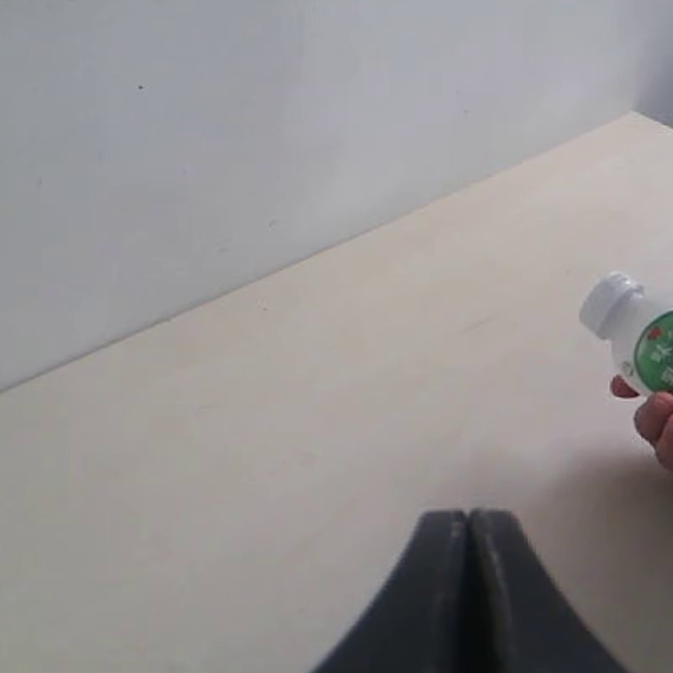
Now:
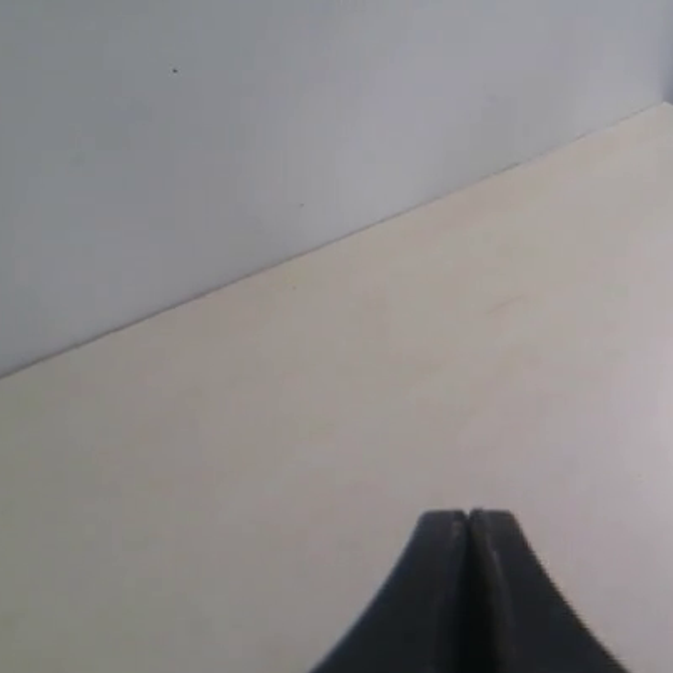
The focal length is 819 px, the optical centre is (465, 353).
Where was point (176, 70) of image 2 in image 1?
[141, 85]
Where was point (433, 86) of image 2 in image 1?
[405, 98]
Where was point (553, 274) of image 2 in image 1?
[529, 288]
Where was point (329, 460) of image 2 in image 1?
[306, 485]
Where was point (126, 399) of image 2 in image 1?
[91, 426]
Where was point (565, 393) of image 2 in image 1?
[545, 410]
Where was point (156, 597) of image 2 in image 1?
[128, 637]
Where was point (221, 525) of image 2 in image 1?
[195, 558]
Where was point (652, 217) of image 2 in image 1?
[625, 229]
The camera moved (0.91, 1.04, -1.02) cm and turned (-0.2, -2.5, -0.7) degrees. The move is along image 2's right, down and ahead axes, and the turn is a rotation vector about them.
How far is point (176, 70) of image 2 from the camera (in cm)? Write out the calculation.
Same point in image 1: (141, 85)
Lens distortion: small
Corrected for the turn = (141, 85) rotated by (0.2, 2.5, 0.7) degrees = (185, 82)
Shift in y = 82 − 70 = 12 px
Pixels from centre = 82 − 353 = -271 px
Depth = (focal length × move down − pixels from centre × move ahead) / shift = (819 × 1.04 − (-271) × (-1.02)) / 12 = (851.76 − 276.42) / 12 = 575.34 / 12 = 47.9 cm
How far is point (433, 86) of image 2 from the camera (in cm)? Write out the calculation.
Same point in image 1: (405, 98)
Lens distortion: small
Corrected for the turn = (405, 98) rotated by (0.2, 2.5, 0.7) degrees = (444, 95)
Shift in x = 444 − 433 = 11 px
Pixels from centre = 444 − 465 = -21 px
Depth = (focal length × move right − pixels from centre × move ahead) / shift = (819 × 0.91 − (-21) × (-1.02)) / 11 = (745.29 − 21.42) / 11 = 723.87 / 11 = 65.8 cm
